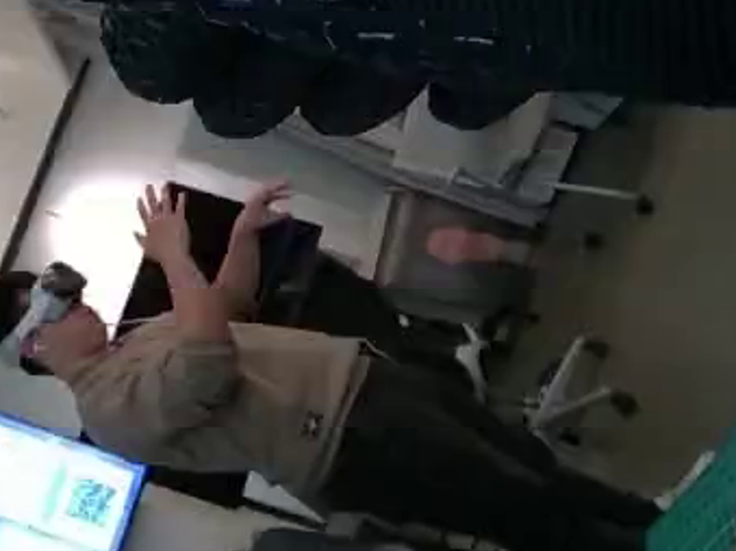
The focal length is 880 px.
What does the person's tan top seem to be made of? It seems to be made of fabric.
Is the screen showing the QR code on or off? It is switched on.
Determine whether pixel column 632, row 63 is positioned at a distance of less than 0.032 meters from the camera. no
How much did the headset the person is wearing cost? Can't tell from the photo.
